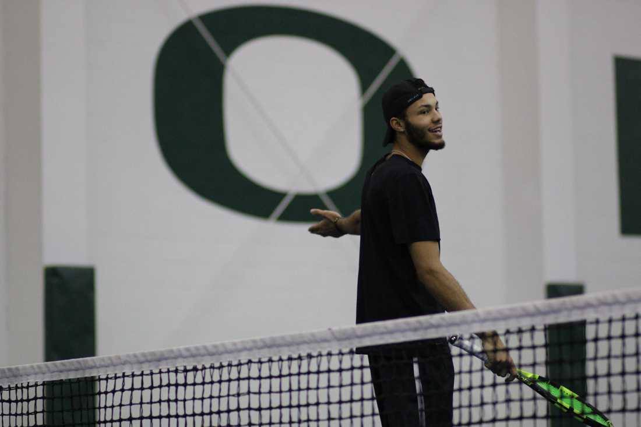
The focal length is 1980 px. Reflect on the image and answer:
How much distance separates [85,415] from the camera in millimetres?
12555

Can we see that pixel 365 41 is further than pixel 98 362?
Yes

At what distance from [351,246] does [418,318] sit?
33.9ft

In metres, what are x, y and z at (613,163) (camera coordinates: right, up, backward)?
(2.83, 0.48, -19.12)

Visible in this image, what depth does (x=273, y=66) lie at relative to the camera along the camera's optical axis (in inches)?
618

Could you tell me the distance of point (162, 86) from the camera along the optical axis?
575 inches

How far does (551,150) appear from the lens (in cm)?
1798

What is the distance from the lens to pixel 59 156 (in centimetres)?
1305

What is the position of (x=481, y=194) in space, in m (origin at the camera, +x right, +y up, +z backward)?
(1.45, 0.17, -17.78)

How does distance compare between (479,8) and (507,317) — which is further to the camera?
(479,8)

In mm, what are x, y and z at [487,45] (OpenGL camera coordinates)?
(1535, 1549, -18234)

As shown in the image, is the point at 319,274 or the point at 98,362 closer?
the point at 98,362

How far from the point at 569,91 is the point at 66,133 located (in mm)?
6541

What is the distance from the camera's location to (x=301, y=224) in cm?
1576

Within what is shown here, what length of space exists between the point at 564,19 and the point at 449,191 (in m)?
2.18

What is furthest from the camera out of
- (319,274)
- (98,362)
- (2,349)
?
(319,274)

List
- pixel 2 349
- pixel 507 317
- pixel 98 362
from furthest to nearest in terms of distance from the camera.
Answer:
pixel 2 349 > pixel 98 362 > pixel 507 317

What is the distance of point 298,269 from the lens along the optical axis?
15641 mm

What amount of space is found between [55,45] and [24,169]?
2.77 ft

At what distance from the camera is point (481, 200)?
17.7m

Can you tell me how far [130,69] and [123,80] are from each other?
127mm

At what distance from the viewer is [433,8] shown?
17687mm

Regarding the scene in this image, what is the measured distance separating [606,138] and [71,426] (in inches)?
487
